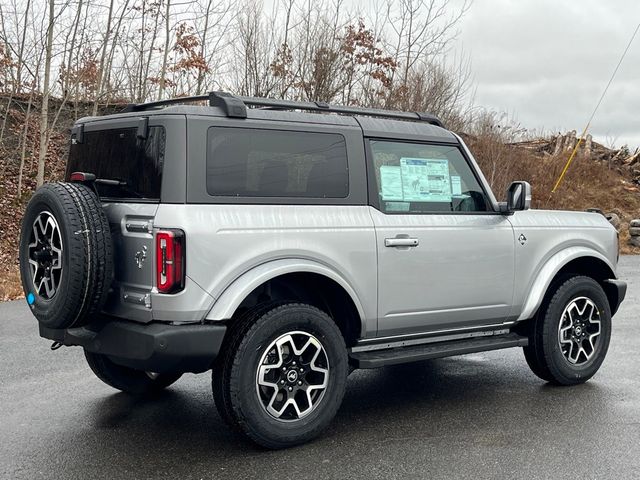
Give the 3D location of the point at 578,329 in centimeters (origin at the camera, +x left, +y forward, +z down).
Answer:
(-205, 596, 71)

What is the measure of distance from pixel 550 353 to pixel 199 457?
286 cm

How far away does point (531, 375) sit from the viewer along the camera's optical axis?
20.6ft

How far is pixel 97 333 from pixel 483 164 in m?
19.2

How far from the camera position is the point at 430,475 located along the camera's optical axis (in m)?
3.98

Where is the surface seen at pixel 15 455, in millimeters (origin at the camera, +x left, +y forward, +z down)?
(1731, 4277, 1225)

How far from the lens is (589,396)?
5.61 metres

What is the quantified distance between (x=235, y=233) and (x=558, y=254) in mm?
2846

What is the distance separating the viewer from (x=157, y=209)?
13.5ft

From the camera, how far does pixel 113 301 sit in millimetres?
4363

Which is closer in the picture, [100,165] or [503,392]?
[100,165]

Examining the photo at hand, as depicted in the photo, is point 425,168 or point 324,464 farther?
point 425,168

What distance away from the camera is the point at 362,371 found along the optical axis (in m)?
6.55

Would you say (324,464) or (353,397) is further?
(353,397)

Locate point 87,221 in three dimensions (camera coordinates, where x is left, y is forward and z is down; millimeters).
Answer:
(1267, 4102, -101)

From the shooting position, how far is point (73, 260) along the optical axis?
4.03 meters

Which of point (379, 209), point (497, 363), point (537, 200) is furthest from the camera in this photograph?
point (537, 200)

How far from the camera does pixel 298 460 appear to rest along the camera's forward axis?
4.24 meters

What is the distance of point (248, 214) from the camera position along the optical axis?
14.2 ft

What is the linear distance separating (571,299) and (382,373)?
1.67 metres

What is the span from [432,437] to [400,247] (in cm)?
121

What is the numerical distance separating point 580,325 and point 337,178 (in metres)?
2.53

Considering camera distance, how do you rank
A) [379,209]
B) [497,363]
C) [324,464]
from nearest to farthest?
1. [324,464]
2. [379,209]
3. [497,363]
